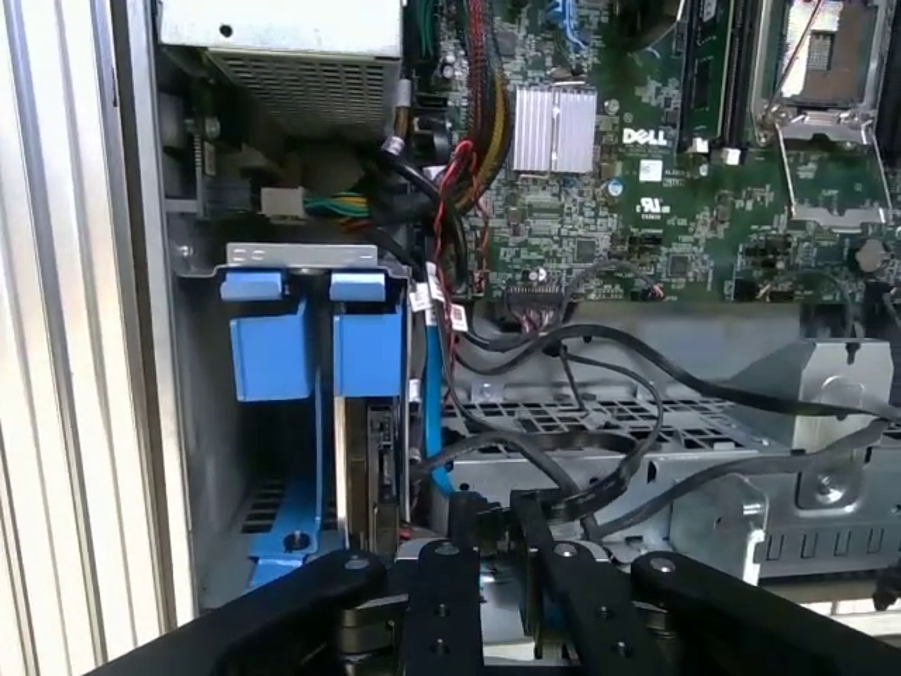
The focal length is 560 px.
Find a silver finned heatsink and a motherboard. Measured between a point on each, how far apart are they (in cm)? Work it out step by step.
Silver finned heatsink: pixel (555, 116), depth ≈ 29.4 cm
Motherboard: pixel (708, 155), depth ≈ 30.1 cm
Offset across the image ≈ 8.7 cm
Depth offset = 30.1 − 29.4 = 0.7 cm
Distance = √(offset across the image² + depth offset²) = √(8.7² + 0.7²) = 8.7 cm
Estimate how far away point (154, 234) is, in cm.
14.7
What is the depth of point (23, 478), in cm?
31.5
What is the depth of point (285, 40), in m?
0.145
